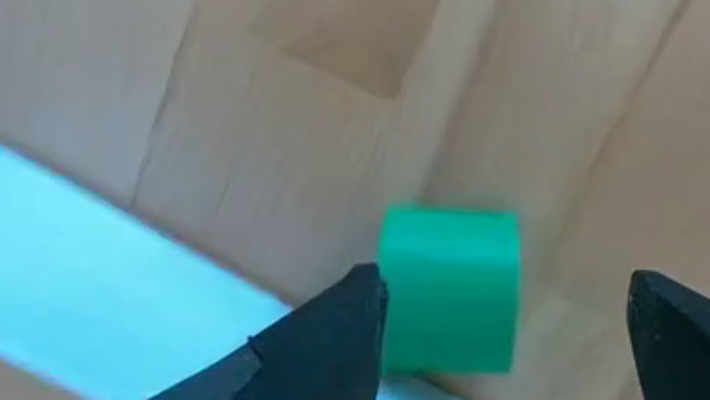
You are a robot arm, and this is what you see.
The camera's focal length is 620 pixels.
**What's the depth of the spot at [266, 276] in this frame? Give it in centimeters.**
The camera depth at the spot at [266, 276] is 15.5 cm.

**What is the depth separation between the spot at [502, 301] and the spot at [163, 200], the farther of the two? Give it in centimeters.**
Subtracting the depth of the spot at [502, 301] from that of the spot at [163, 200] gives 3.0 cm.

**What distance is the spot at [293, 22] from the camera at? Give it in centimeters.**
Relative to the camera, the spot at [293, 22] sits at a depth of 13.6 cm.

**How far does the spot at [613, 71] lie from the point of view of this shot? Give it in centimeters.**
The camera sees the spot at [613, 71] at a depth of 12.5 cm.

**Depth reading at the spot at [230, 297]? Give it in centimeters.**
The spot at [230, 297] lies at roughly 14.6 cm from the camera.

**Estimate the camera's range to the spot at [270, 293]. Give it in centimeters.**
The spot at [270, 293] sits 15.5 cm from the camera.

**I'd like to know the distance between the spot at [163, 200] and the spot at [293, 22]. Give it in centimeters.**
The real-world distance between the spot at [163, 200] and the spot at [293, 22] is approximately 5.3 cm.

